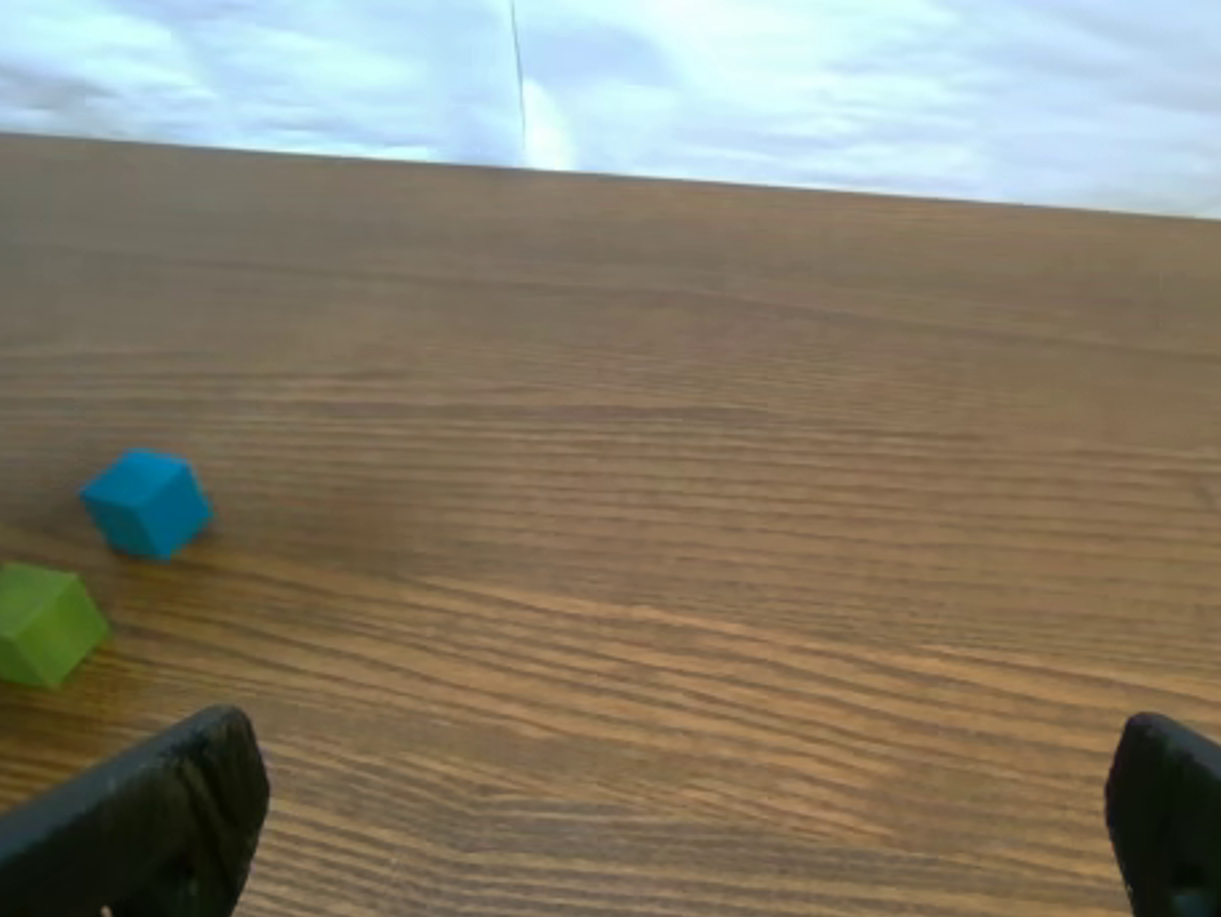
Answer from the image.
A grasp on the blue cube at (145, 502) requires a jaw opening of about 37 mm.
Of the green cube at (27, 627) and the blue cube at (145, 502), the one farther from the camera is the blue cube.
